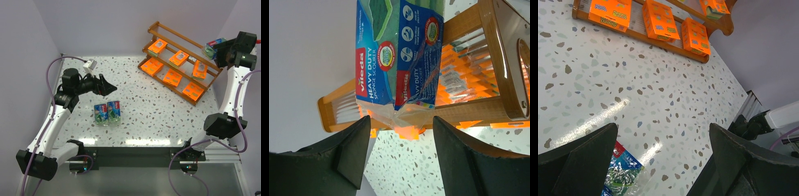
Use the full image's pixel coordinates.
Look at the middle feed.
1. Need depth of the pack at <399, 53> from the camera.
Somewhere near 13.3 centimeters.
2. Where along the depth axis is the shelf at <497, 53>, counting from the camera?
12.4 centimeters from the camera.
3. I'd like to know the distance between the shelf at <497, 53> and the pack at <399, 53>.
It's about 7.7 centimeters.
4. Verify: the spot at <490, 151> has smaller depth from the camera than the spot at <416, 61>. True or false?
true
5. What's the distance from my viewpoint to the spot at <275, 117>?
That's 43.9 centimeters.
6. Could you estimate how far the spot at <402, 29> is from the camera?
I'd estimate 13.0 centimeters.
7. How far does the spot at <420, 58> lie from the point of view of this shot?
Maybe 14.7 centimeters.
